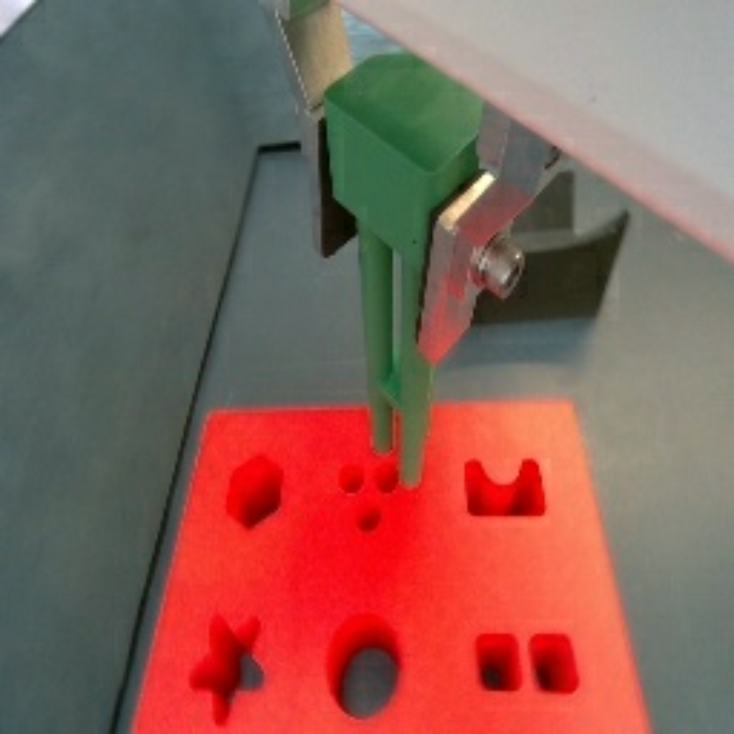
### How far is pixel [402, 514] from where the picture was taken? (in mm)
247 millimetres

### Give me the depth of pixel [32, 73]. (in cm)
34.9 centimetres

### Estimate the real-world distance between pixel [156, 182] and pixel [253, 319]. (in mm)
128 millimetres

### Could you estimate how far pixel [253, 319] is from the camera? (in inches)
15.9 inches

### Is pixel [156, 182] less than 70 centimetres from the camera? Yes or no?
Yes

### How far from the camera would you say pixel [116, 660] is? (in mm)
262 millimetres

